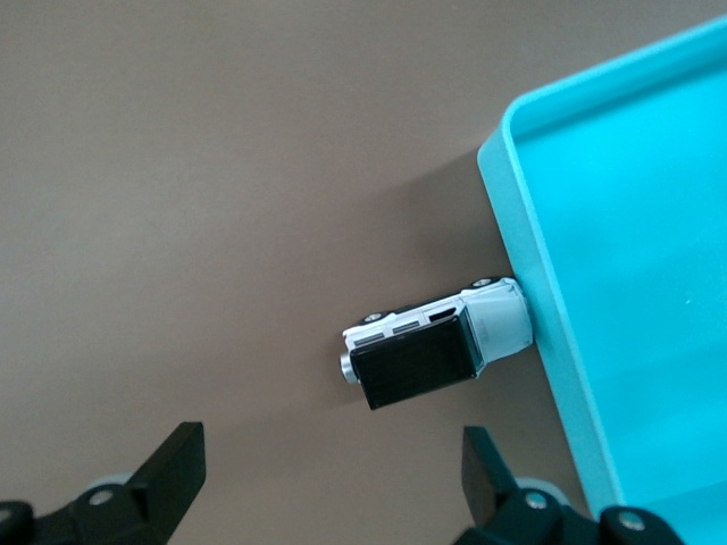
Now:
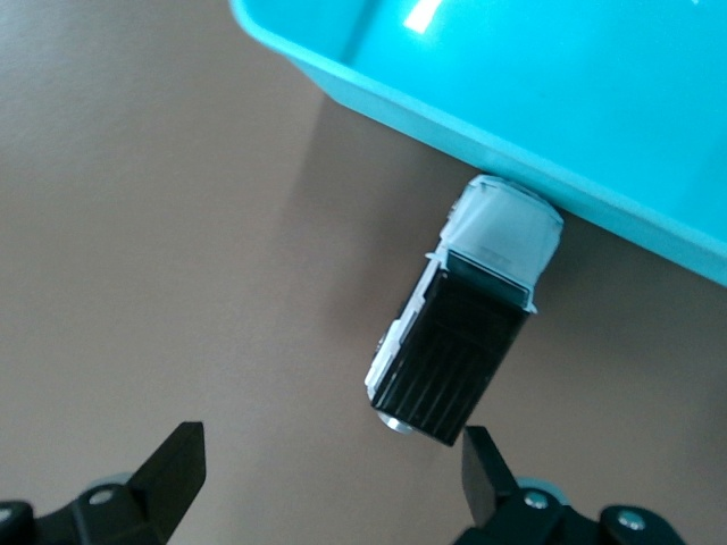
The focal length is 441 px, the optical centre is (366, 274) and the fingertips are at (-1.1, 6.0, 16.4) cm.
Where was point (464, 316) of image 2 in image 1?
[444, 348]
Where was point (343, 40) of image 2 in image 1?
[525, 129]
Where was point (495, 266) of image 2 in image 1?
[479, 336]
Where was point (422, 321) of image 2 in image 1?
[419, 332]
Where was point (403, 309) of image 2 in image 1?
[402, 310]
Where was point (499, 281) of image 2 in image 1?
[474, 345]
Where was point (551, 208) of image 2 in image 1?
[531, 331]
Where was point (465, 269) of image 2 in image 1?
[464, 324]
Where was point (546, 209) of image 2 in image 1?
[529, 329]
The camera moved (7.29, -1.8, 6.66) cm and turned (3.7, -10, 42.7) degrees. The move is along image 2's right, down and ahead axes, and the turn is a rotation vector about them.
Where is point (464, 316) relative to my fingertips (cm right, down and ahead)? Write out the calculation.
Same point in image 1: (444, 348)
Lens distortion: small
Without the rotation = (444, 348) rotated by (-3.7, 10, -42.7) degrees = (563, 274)
Disparity in x = 563 - 464 = 99 px
Pixels from centre = 563 - 366 = 197 px
Depth = (focal length * move right - pixels from centre * move ahead) / disparity = (441 * 7.29 - 197 * 6.66) / 99 = (3214.89 - 1312.02) / 99 = 1902.87 / 99 = 19.2 cm
Right of the camera = (x - centre x) * depth / focal length = (464 - 366) * 19.2 / 441 = 4.3 cm
Down from the camera = (y - centre y) * depth / focal length = (316 - 274) * 19.2 / 441 = 1.8 cm
From the fingertips = (right, down, depth) - fingertips = (4.3, 1.8, 19.2) - (-1.1, 6.0, 16.4) = (5.4, -4.2, 2.8) cm
Between the fingers? no
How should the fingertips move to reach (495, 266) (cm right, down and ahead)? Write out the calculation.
Same point in image 1: (479, 336)
Lens distortion: small
Without the rotation = (479, 336) rotated by (-3.7, 10, -42.7) degrees = (583, 239)
Disparity in x = 583 - 495 = 88 px
Pixels from centre = 583 - 366 = 217 px
Depth = (focal length * move right - pixels from centre * move ahead) / disparity = (441 * 7.29 - 217 * 6.66) / 88 = (3214.89 - 1445.22) / 88 = 1769.67 / 88 = 20.1 cm
Right of the camera = (x - centre x) * depth / focal length = (495 - 366) * 20.1 / 441 = 5.9 cm
Down from the camera = (y - centre y) * depth / focal length = (266 - 274) * 20.1 / 441 = -0.4 cm
From the fingertips = (right, down, depth) - fingertips = (5.9, -0.4, 20.1) - (-1.1, 6.0, 16.4) = (7.0, -6.4, 3.7) cm
Between the fingers? no
